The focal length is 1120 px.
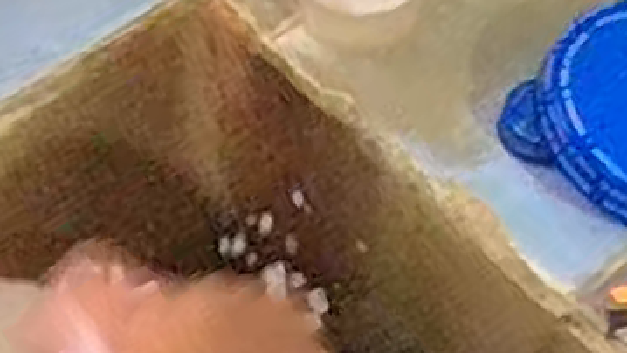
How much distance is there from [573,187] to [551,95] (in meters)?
0.043

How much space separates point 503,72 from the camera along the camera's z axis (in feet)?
1.809

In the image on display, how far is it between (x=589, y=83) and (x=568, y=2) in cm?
9.8

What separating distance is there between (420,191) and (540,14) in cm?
12.7

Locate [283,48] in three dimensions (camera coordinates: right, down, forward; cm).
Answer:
(-1.5, -6.4, 56.6)

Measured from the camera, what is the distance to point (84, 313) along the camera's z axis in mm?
378

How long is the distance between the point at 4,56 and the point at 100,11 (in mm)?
53

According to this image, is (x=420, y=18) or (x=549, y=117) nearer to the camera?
(x=549, y=117)

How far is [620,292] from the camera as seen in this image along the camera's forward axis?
46.2cm

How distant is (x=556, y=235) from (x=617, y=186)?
1.42 inches

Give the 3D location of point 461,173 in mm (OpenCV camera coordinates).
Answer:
(69, -1, 515)

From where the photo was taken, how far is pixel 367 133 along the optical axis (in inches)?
21.04

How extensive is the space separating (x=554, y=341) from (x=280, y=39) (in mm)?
203

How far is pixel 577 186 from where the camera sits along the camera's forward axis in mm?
489

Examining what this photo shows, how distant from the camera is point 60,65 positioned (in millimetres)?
560

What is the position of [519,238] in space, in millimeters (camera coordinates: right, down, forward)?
(92, 28, 495)

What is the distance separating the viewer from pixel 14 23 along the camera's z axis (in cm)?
57.7

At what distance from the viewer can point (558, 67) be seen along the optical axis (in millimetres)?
506

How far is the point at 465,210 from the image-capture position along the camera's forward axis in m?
0.506
